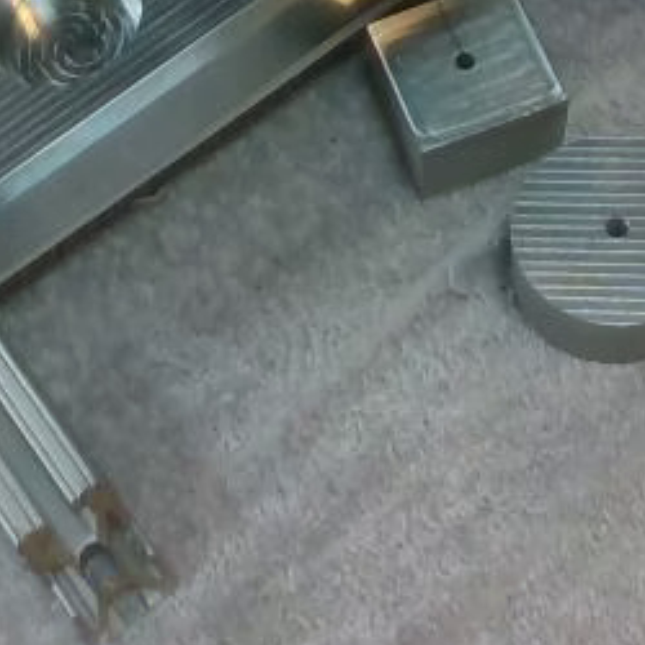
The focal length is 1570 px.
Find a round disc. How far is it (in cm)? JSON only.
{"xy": [617, 248], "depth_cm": 37.0}
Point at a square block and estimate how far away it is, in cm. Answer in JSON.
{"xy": [468, 94], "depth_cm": 39.1}
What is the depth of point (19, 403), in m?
0.38
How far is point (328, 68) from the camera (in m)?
0.43
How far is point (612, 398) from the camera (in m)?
0.38
